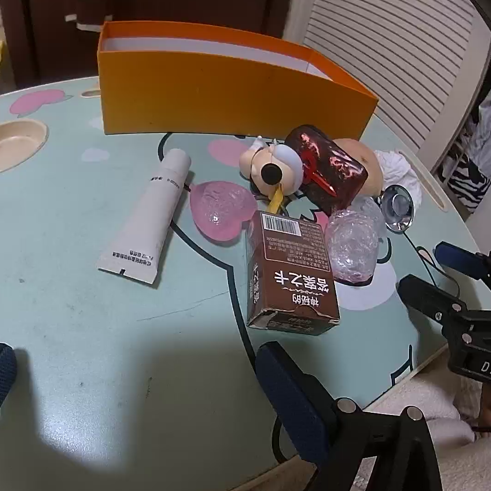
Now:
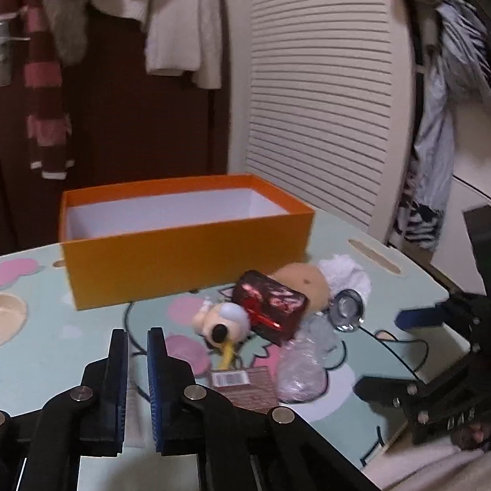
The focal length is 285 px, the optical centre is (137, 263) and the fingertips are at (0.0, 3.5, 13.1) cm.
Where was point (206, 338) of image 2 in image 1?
[253, 181]
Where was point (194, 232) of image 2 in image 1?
[250, 68]
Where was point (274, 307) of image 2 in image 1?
[332, 167]
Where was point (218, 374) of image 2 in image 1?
[269, 216]
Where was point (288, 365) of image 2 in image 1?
[343, 230]
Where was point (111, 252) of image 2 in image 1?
[153, 69]
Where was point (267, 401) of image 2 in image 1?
[319, 263]
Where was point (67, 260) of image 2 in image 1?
[102, 74]
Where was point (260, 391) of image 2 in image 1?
[312, 249]
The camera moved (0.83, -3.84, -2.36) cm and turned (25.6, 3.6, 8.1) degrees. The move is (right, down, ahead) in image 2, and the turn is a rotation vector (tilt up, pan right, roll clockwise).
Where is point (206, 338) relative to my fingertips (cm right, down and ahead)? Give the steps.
Same point in image 1: (253, 181)
Lens distortion: too large to triangulate
Depth by eye: about 18.8 cm
Right of the camera: about 4.7 cm
Down from the camera: about 5.2 cm
From the fingertips = (right, down, depth) - fingertips = (4.7, 5.2, 18.8) - (0.0, 3.5, 13.1) = (4.7, 1.7, 5.7) cm
Between the fingers? no
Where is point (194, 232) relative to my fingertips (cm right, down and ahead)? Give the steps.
Same point in image 1: (250, 68)
Lens distortion: too large to triangulate
Depth by eye: about 21.7 cm
Right of the camera = (x - centre x) * depth / focal length = (194 - 137) * 21.7 / 285 = 4.3 cm
Down from the camera = (y - centre y) * depth / focal length = (232 - 263) * 21.7 / 285 = -2.4 cm
From the fingertips = (right, down, depth) - fingertips = (4.3, -2.4, 21.7) - (0.0, 3.5, 13.1) = (4.3, -5.9, 8.6) cm
Between the fingers? no
